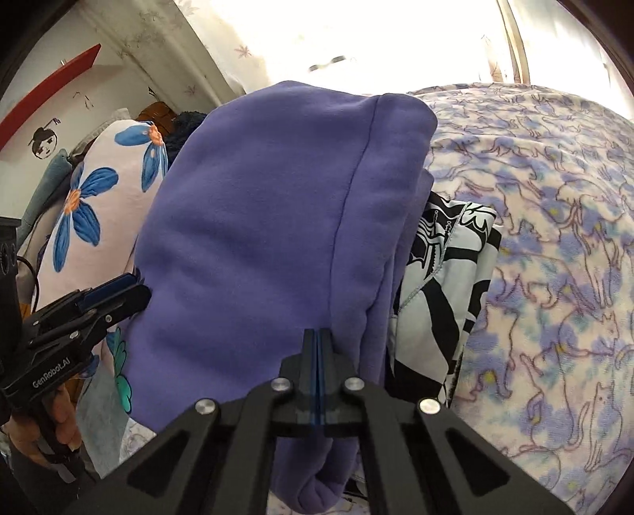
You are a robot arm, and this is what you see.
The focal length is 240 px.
[request] Estimate the camera's range to pixel (184, 136). Answer in cm.
[reply] That's 63.9 centimeters.
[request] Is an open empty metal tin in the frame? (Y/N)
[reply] N
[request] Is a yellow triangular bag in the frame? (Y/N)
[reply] N
[request] Where in the image can you see a folded black-and-white garment? Not visible? Then just say 'unknown'.
[reply] (448, 277)
[request] need distance pixel (524, 267) to pixel (199, 444)
Answer in cm.
[reply] About 32.3 centimeters, straight-line.
